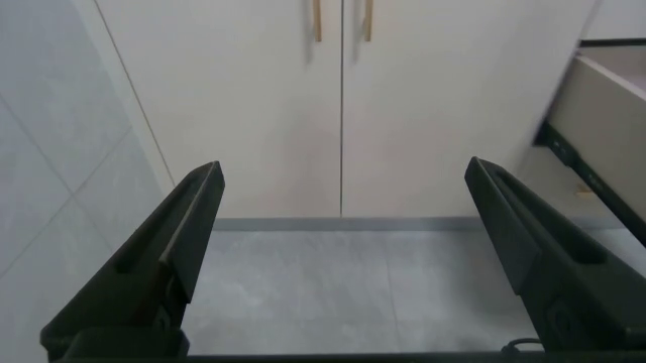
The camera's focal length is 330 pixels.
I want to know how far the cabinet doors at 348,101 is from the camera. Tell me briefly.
Around 64.4 cm.

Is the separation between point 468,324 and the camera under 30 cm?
no

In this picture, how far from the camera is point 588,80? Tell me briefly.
Estimated at 56.5 cm.

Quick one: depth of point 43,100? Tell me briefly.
It's 47.7 cm away.

